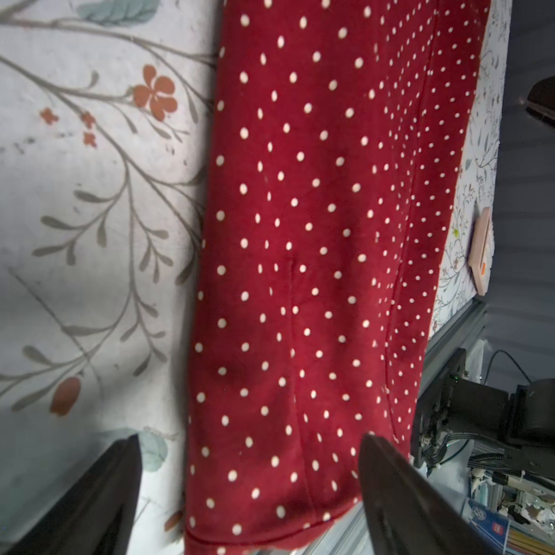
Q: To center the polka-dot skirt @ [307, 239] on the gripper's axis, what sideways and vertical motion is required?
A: 2.9 cm right and 3.7 cm up
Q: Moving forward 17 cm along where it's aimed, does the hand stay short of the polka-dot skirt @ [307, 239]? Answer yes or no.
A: no
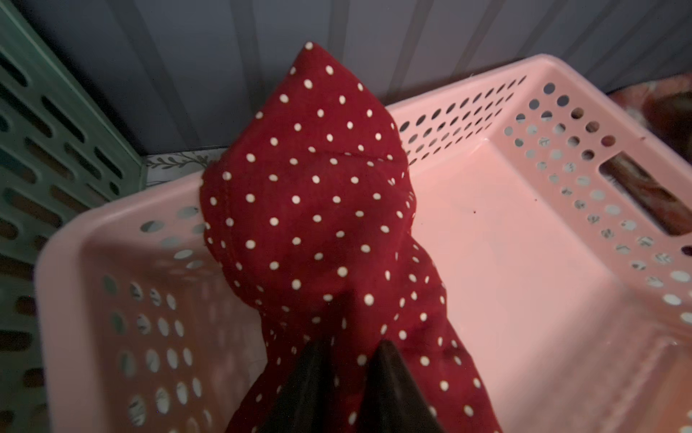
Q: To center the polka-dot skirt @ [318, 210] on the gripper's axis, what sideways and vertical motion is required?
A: 1.0 cm left and 4.8 cm up
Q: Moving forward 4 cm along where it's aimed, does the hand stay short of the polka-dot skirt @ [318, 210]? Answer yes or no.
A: no
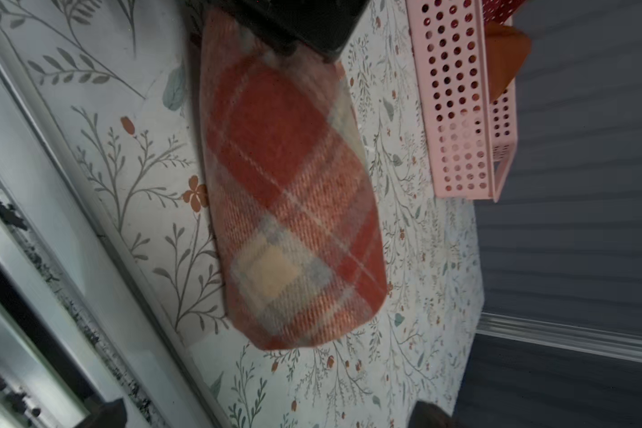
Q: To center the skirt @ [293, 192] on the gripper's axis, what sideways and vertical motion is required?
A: 0.7 cm right and 4.6 cm up
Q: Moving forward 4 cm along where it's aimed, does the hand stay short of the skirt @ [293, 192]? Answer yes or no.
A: yes
